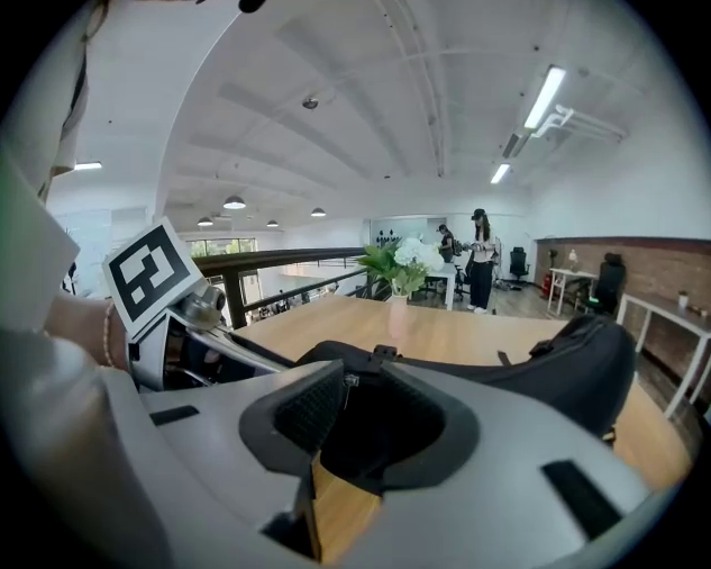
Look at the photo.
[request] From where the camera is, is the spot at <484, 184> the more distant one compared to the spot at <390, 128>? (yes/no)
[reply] yes
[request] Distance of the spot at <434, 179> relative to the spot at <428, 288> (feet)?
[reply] Approximately 12.3 ft.
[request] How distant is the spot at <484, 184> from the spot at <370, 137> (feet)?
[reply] Approximately 11.9 ft.
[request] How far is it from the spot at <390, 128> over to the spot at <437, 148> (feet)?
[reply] That's roughly 4.1 ft.
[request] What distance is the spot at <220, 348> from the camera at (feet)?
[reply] It's roughly 0.3 ft from the lens.
